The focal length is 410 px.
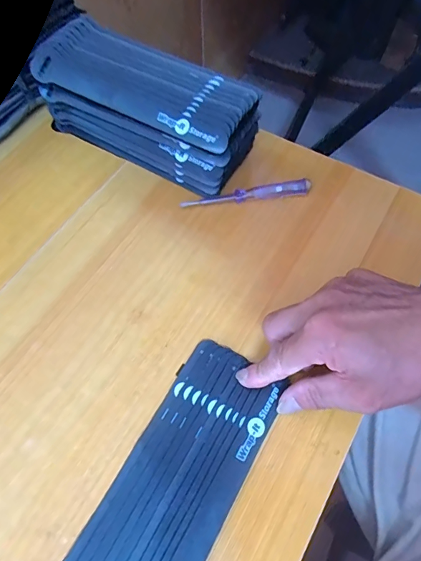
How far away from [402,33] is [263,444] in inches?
45.88

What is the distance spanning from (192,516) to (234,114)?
0.977 feet

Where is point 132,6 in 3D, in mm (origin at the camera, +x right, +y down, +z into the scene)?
(-135, -472, 709)

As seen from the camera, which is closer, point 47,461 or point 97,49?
point 47,461

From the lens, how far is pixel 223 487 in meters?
0.28

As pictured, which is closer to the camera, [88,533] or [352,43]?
[88,533]

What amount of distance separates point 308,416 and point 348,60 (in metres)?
1.19

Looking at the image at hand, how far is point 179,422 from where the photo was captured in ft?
0.96

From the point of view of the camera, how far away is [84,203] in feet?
1.28

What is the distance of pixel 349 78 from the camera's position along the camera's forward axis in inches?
46.71

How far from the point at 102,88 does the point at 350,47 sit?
1.03 m

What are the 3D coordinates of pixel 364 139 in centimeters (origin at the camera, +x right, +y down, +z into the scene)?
(42.9, -39.5, 115.1)

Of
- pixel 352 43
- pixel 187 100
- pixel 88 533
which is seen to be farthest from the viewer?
pixel 352 43

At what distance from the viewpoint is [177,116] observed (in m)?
0.35

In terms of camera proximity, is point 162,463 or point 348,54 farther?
point 348,54

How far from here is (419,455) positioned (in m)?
0.35

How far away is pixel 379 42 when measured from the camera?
1104 millimetres

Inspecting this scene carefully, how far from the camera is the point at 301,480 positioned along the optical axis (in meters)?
0.28

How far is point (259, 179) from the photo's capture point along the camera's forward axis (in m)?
0.42

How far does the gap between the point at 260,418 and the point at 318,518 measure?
7.1 centimetres

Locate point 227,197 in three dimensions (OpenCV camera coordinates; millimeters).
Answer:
(16, -78, 387)

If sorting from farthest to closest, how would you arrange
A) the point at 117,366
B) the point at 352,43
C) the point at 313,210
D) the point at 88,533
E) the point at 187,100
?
the point at 352,43 > the point at 313,210 > the point at 187,100 > the point at 117,366 > the point at 88,533

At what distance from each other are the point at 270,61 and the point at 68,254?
3.663 feet
